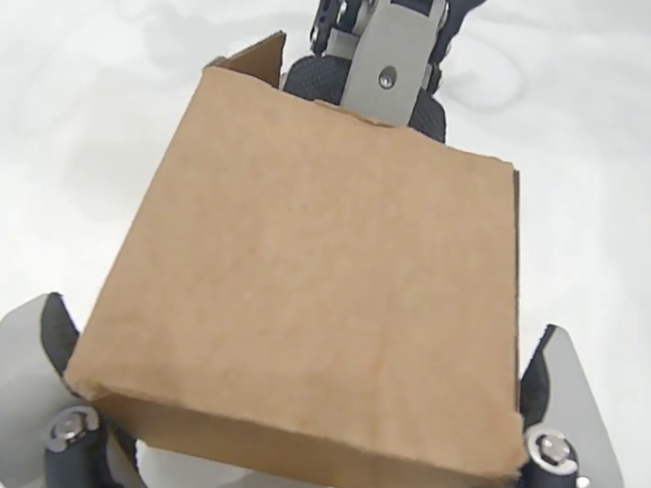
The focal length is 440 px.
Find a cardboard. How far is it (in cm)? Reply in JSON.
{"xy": [306, 305], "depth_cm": 8.2}
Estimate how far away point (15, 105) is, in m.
0.18
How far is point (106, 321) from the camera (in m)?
0.07
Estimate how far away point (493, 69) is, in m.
0.26
